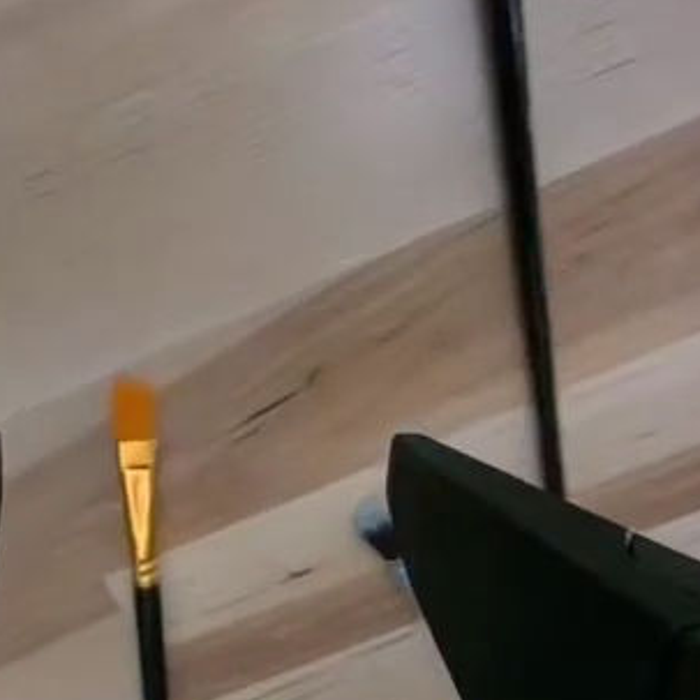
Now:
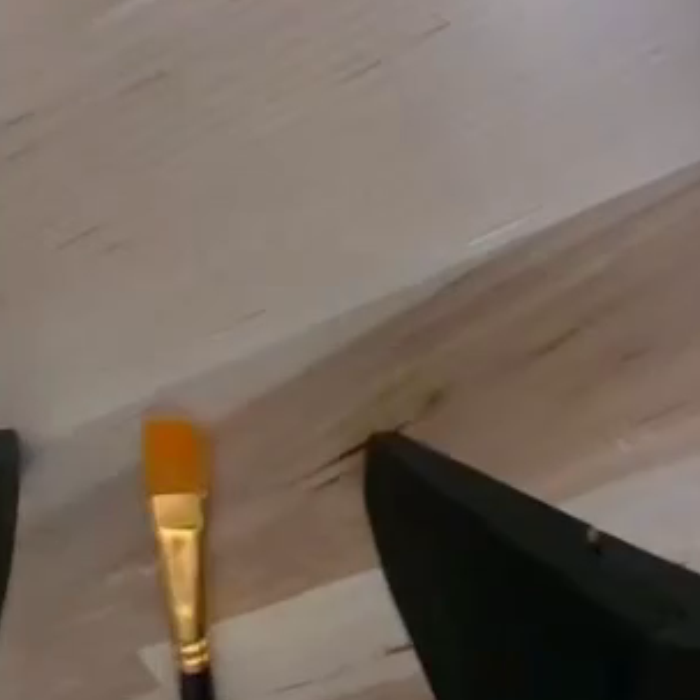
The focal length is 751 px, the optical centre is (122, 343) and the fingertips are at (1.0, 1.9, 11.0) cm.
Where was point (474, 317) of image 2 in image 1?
[338, 315]
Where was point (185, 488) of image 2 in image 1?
[143, 436]
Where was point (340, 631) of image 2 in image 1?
[255, 559]
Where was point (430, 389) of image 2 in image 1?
[312, 365]
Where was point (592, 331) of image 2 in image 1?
[414, 326]
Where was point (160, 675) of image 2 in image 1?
[120, 599]
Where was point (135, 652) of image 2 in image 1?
[101, 579]
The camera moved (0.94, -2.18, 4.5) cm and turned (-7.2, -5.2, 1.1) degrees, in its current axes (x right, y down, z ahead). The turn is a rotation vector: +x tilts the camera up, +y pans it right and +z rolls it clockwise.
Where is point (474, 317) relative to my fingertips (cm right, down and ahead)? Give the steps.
Same point in image 1: (338, 315)
Lens distortion: small
Corrected for the turn = (338, 315) rotated by (7.2, 5.2, -1.1) degrees = (416, 212)
Shift in y = 212 − 317 = -105 px
Pixels from centre = 212 − 343 = -131 px
Depth = (focal length × move down − pixels from centre × move ahead) ÷ shift = (751 × (-2.18) − (-131) × 4.5) ÷ (-105) = (-1637.18 − (-589.5)) ÷ (-105) = -1047.68 ÷ (-105) = 10.0 cm
Right of the camera = (x − centre x) × depth ÷ focal length = (474 − 122) × 10.0 ÷ 751 = 4.7 cm
Down from the camera = (y − centre y) × depth ÷ focal length = (317 − 343) × 10.0 ÷ 751 = -0.3 cm
Offset = (right, down, depth) − fingertips = (4.7, -0.3, 10.0) − (1.0, 1.9, 11.0) = (3.7, -2.2, -1.0) cm
Would closing now pinch that exact spot? no
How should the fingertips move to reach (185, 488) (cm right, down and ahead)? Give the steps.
Same point in image 1: (143, 436)
Lens distortion: small
Corrected for the turn = (143, 436) rotated by (7.2, 5.2, -1.1) degrees = (212, 340)
Shift in y = 340 − 488 = -148 px
Pixels from centre = 340 − 343 = -3 px
Depth = (focal length × move down − pixels from centre × move ahead) ÷ shift = (751 × (-2.18) − (-3) × 4.5) ÷ (-148) = (-1637.18 − (-13.5)) ÷ (-148) = -1623.68 ÷ (-148) = 11.0 cm
Right of the camera = (x − centre x) × depth ÷ focal length = (185 − 122) × 11.0 ÷ 751 = 0.9 cm
Down from the camera = (y − centre y) × depth ÷ focal length = (488 − 343) × 11.0 ÷ 751 = 2.1 cm
Offset = (right, down, depth) − fingertips = (0.9, 2.1, 11.0) − (1.0, 1.9, 11.0) = (-0.1, 0.2, 0.0) cm
Would closing now pinch that exact spot? yes
